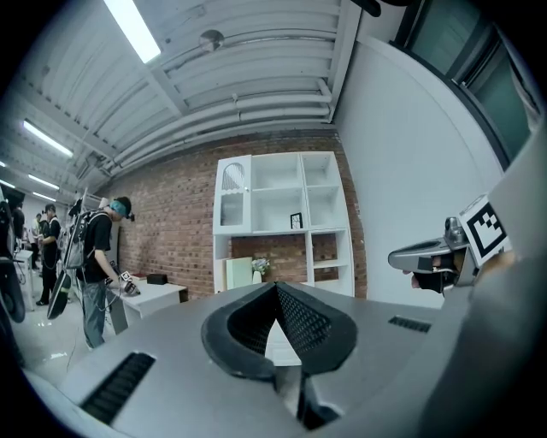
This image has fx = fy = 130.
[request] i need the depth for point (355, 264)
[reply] Approximately 106.5 centimetres
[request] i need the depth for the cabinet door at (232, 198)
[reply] Approximately 94.4 centimetres
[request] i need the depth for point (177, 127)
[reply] Approximately 110.0 centimetres
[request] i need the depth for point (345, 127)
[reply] Approximately 117.0 centimetres
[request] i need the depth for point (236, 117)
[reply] Approximately 116.1 centimetres
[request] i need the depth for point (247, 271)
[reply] Approximately 95.0 centimetres
